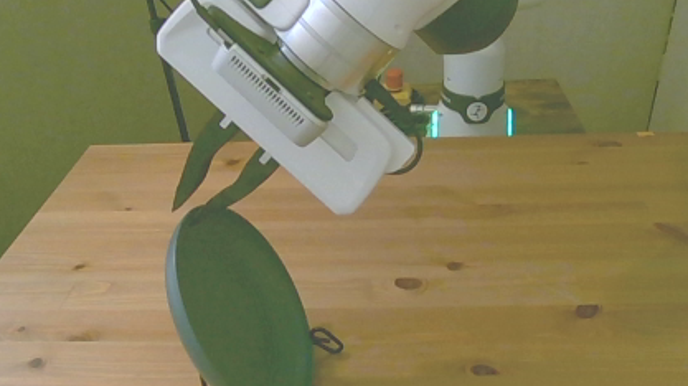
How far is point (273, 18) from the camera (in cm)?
43.7
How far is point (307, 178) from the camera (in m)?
0.487
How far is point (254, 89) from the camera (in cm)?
47.4
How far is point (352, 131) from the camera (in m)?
0.470
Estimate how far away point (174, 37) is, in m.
0.473
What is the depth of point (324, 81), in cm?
45.8
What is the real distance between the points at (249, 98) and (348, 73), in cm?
8.3
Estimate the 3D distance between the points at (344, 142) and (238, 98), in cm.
8.6
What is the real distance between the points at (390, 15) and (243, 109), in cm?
13.4
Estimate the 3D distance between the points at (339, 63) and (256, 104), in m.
0.079
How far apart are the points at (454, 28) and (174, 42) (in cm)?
22.0
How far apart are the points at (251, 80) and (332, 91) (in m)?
0.062
